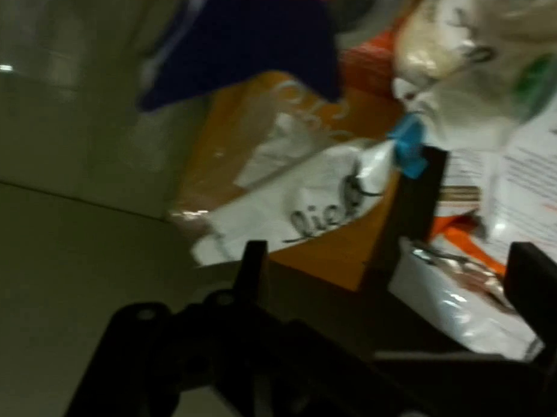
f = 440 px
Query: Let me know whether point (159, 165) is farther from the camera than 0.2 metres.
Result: yep
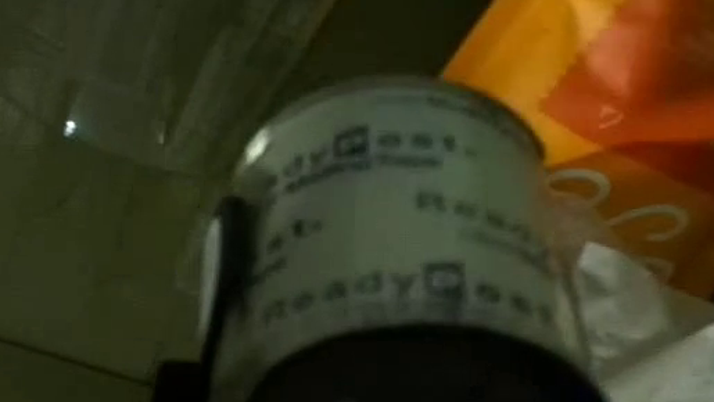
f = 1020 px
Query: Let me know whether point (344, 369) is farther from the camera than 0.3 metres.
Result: nope
